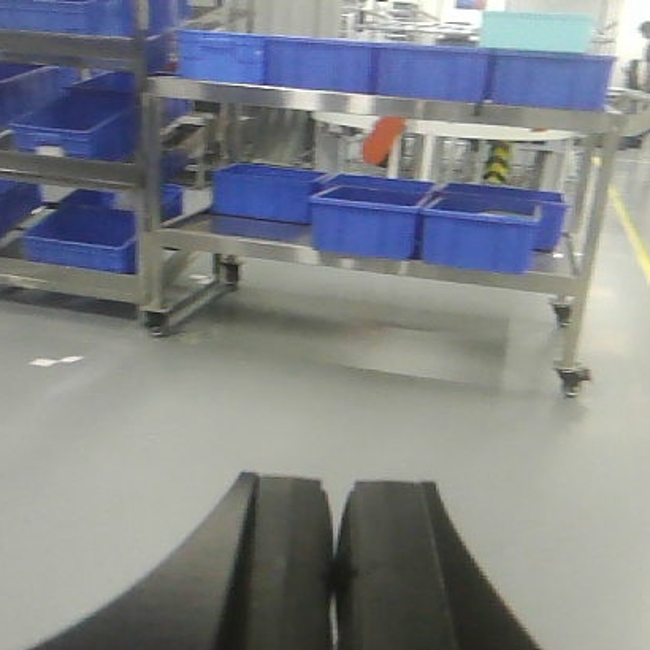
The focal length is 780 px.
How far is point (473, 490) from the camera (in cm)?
190.0
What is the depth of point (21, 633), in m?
1.378
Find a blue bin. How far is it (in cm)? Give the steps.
Position in the image: (357, 221)
Edge pixels: (313, 216), (418, 227)
Apparent size = √((418 - 313)² + (227 - 216)²) = 106 px
Physical size ≈ 32.7 cm
Distance from the camera = focal length · physical size / apparent size = 780 · 32.7 / 106 = 240.6 cm
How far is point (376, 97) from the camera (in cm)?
234.1
